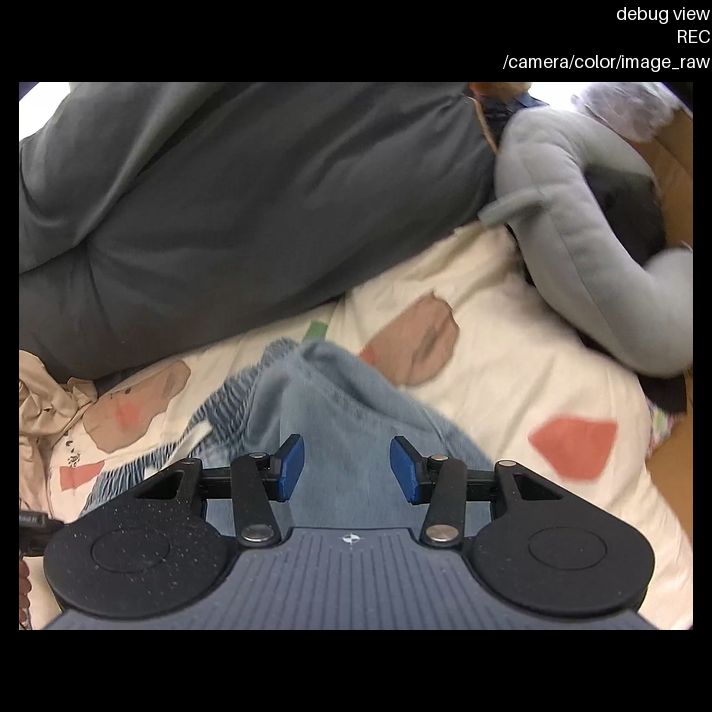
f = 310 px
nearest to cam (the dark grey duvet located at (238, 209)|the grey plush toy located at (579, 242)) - the grey plush toy
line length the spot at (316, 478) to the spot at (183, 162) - 0.296 meters
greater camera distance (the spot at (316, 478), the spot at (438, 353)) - the spot at (438, 353)
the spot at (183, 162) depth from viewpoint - 0.212 meters
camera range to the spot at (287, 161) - 0.232 meters
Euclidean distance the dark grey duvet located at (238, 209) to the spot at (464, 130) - 0.231 meters
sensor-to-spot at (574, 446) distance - 0.188 meters
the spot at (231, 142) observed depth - 0.210 meters
